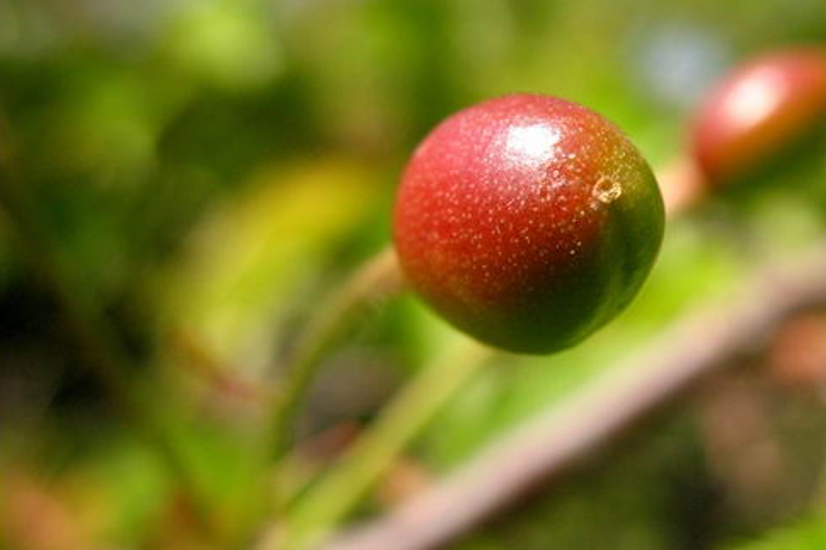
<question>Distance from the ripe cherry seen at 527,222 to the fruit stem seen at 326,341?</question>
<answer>Approx. 0.017 m.</answer>
